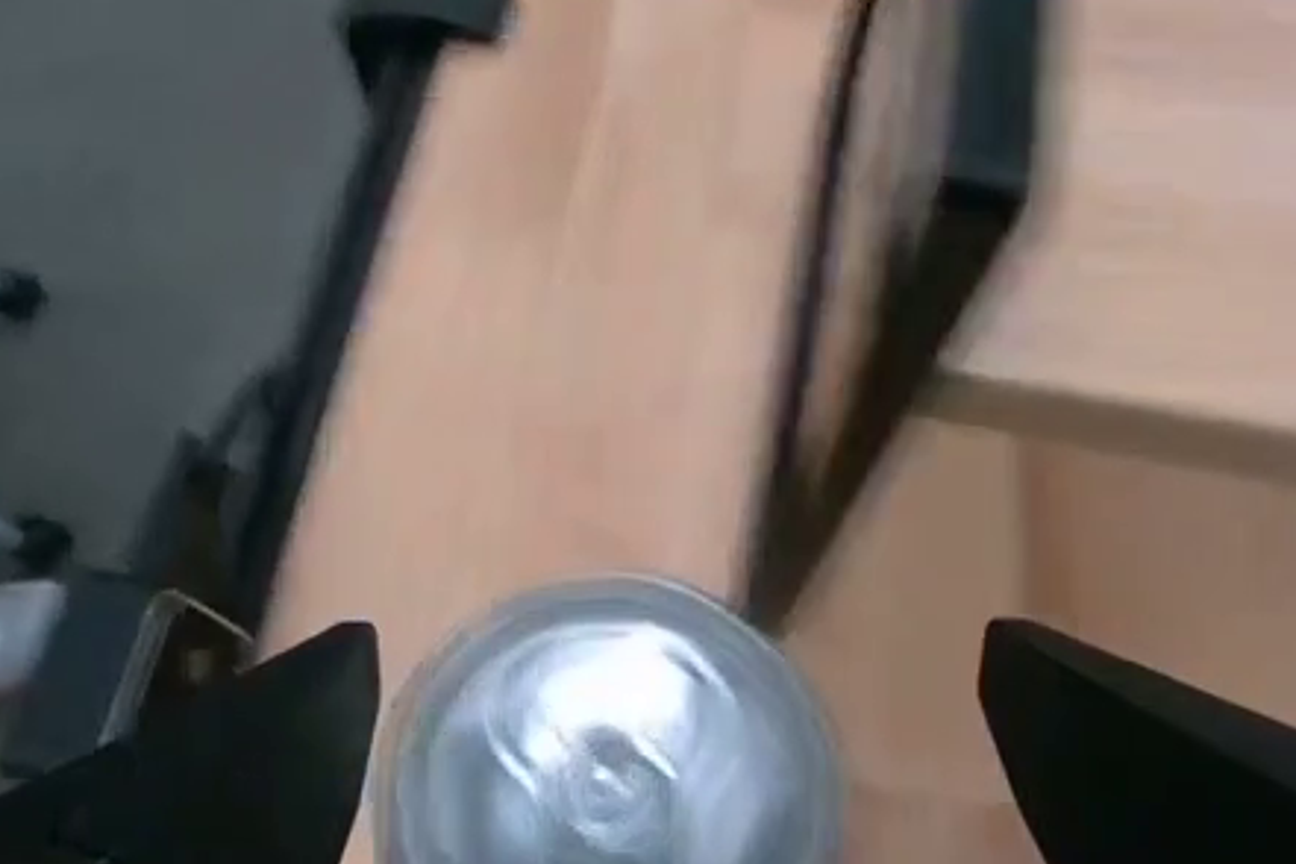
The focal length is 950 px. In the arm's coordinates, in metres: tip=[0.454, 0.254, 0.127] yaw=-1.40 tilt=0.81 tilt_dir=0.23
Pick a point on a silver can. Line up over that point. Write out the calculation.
Silver can: pixel (603, 789)
Spot straight below the gripper: (687, 680)
Offset right in the image ≈ -0.011 m
Offset up in the image ≈ -0.013 m
Image right, in the arm's axes = (cos(yaw), sin(yaw)) = (cos(-1.40), sin(-1.40)) = (0.170, -0.985)
Image up, in the arm's axes = (-sin(yaw), cos(yaw)) = (0.985, 0.170)
Move = offset right * image right + offset up * image up = -0.011 * (0.170, -0.985) + (-0.013) * (0.985, 0.170) = (-0.015, 0.009) m
Target = tip + move = (0.454, 0.254) + (-0.015, 0.009) = (0.439, 0.263) m
Distance to move = sqrt((-0.015)^2 + 0.009^2) = 0.017 m
Lined up to begin with (within 0.02 m)? 0.017 < 0.02, so yes
